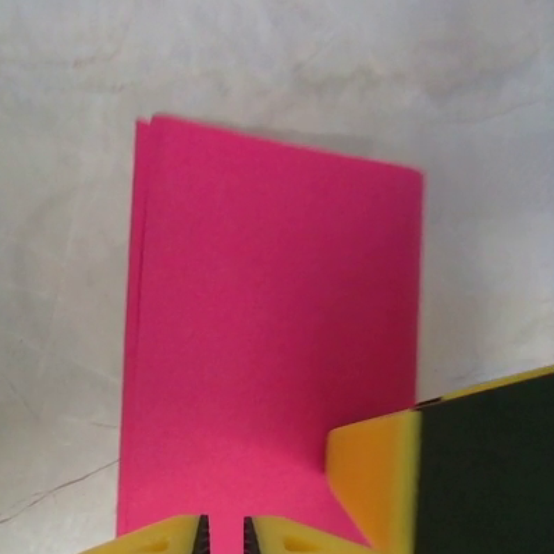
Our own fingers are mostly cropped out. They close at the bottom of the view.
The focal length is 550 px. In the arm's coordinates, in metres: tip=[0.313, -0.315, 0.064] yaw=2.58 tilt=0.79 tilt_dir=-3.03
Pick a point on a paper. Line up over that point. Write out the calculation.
Paper: pixel (272, 337)
Going straight down, the gripper lands at: (111, 489)
Gap right in the picture: about 0.048 m
Gap up in the picture: about 0.035 m
Picture right, in the arm's axes = (cos(yaw), sin(yaw)) = (cos(2.58), sin(2.58)) = (-0.846, 0.533)
Picture up, in the arm's axes = (-sin(yaw), cos(yaw)) = (-0.533, -0.846)
Move = gap right * picture right + gap up * picture up = 0.048 * (-0.846, 0.533) + 0.035 * (-0.533, -0.846) = (-0.059, -0.004) m
Target = tip + move = (0.313, -0.315) + (-0.059, -0.004) = (0.254, -0.319) m
Length of the move = sqrt((-0.059)^2 + (-0.004)^2) = 0.059 m
Lined up already (within 0.02 m)? 0.059 >= 0.02, so no
